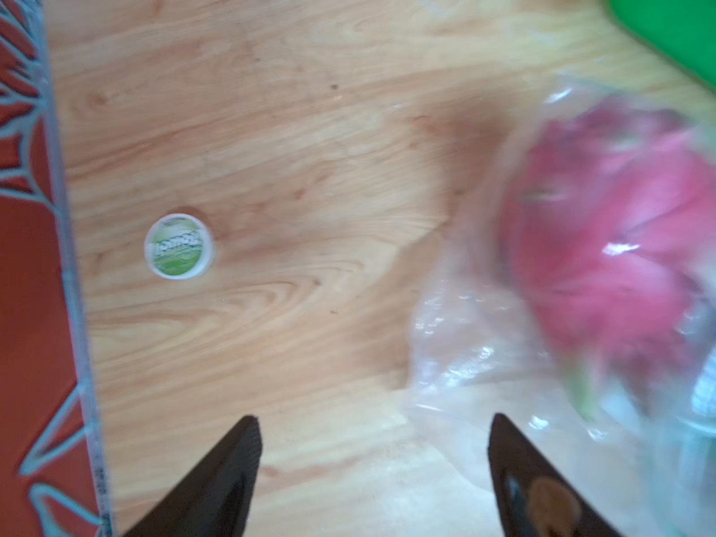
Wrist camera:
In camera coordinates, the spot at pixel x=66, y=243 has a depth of 25.7cm.
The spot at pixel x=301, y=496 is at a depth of 21.7cm.
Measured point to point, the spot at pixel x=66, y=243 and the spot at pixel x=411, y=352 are 29.1cm apart.
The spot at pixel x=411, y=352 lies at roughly 22.1cm from the camera.
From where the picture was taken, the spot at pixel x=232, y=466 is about 8.1cm away.
